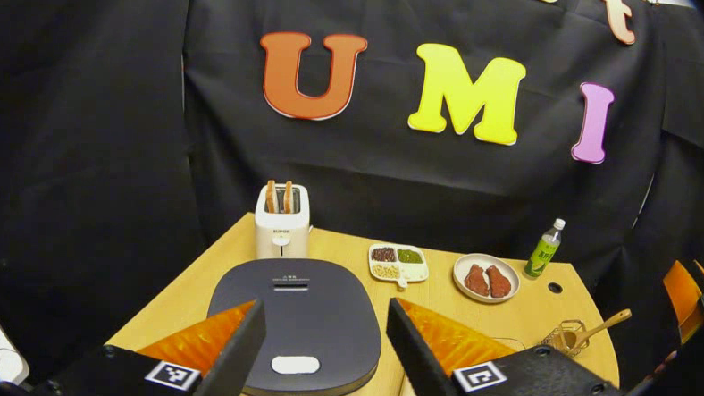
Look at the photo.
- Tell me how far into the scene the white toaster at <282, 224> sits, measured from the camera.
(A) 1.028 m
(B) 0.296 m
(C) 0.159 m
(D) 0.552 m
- D
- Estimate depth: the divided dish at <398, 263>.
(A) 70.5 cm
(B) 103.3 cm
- A
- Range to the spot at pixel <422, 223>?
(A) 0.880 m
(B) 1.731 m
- A
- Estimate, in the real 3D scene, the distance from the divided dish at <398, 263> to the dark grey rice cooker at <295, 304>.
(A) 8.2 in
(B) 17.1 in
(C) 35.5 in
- B
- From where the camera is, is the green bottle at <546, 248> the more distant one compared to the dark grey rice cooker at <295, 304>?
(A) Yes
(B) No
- A
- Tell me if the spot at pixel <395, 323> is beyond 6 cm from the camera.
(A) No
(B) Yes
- B
